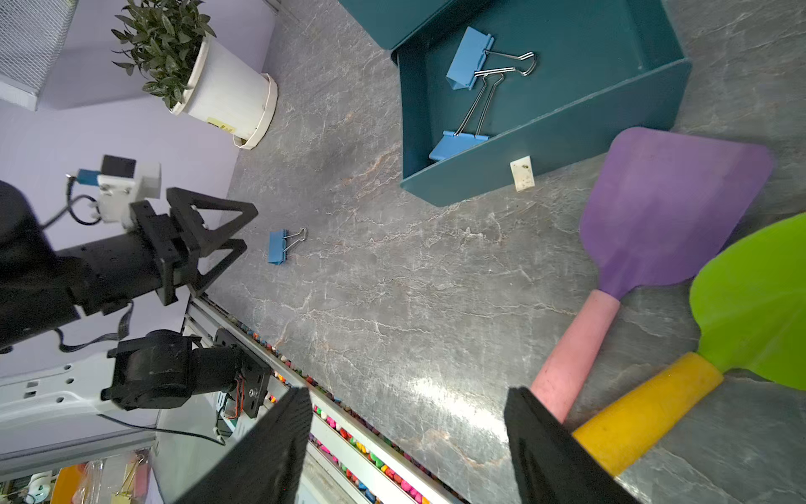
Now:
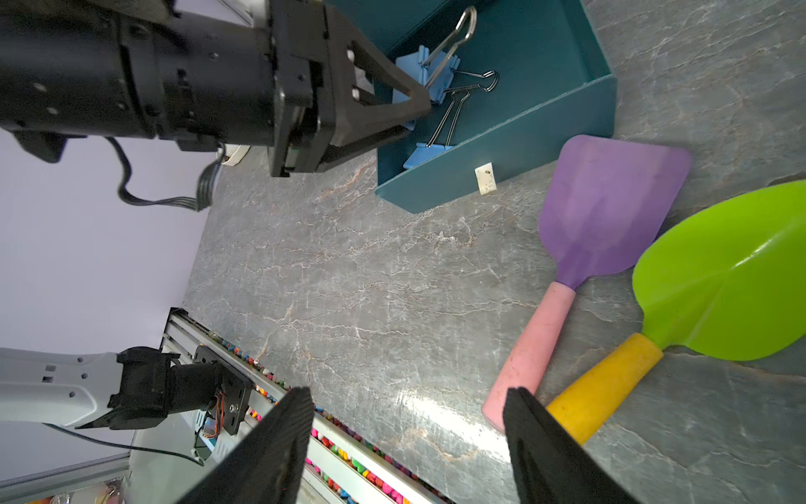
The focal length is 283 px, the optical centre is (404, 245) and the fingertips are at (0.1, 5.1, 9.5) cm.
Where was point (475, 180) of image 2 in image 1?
[510, 175]
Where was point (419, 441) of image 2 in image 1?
[441, 443]
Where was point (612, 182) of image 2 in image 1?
[671, 182]
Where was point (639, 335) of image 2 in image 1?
[695, 355]
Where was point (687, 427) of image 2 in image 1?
[747, 459]
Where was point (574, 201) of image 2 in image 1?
[623, 201]
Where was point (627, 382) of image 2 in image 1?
[679, 406]
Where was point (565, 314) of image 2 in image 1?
[608, 326]
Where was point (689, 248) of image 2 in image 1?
[762, 262]
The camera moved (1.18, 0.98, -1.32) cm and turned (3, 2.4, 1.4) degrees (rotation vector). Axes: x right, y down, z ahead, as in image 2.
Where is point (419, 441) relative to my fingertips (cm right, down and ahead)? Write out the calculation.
Match in image 1: (441, 443)
Lens distortion: small
Without the rotation = (441, 443) rotated by (-3, -2.4, -1.4) degrees = (435, 464)
Disparity in y = 464 - 441 = 23 px
Pixels from centre = 464 - 245 = 219 px
Depth = (focal length × move down - pixels from centre × move ahead) / disparity = (283 × 0.98 - 219 × (-1.32)) / 23 = (277.34 - (-289.08)) / 23 = 566.42 / 23 = 24.6 cm
Right of the camera ≈ 1.3 cm
Down from the camera ≈ 16.0 cm
Offset = (right, down, depth) - fingertips = (1.3, 16.0, 24.6) - (0.1, 5.1, 9.5) = (1.2, 10.9, 15.1) cm
Between the fingers? no
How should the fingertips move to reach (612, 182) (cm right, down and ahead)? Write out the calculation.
Match in image 1: (671, 182)
Lens distortion: small
Without the rotation = (671, 182) rotated by (-3, -2.4, -1.4) degrees = (645, 193)
Disparity in x = 645 - 612 = 33 px
Pixels from centre = 645 - 404 = 241 px
Depth = (focal length × move right - pixels from centre × move ahead) / disparity = (283 × 1.18 - 241 × (-1.32)) / 33 = (333.94 - (-318.12)) / 33 = 652.06 / 33 = 19.8 cm
Right of the camera ≈ 14.6 cm
Down from the camera ≈ -4.1 cm
Offset = (right, down, depth) - fingertips = (14.6, -4.1, 19.8) - (0.1, 5.1, 9.5) = (14.5, -9.2, 10.3) cm
Between the fingers? no
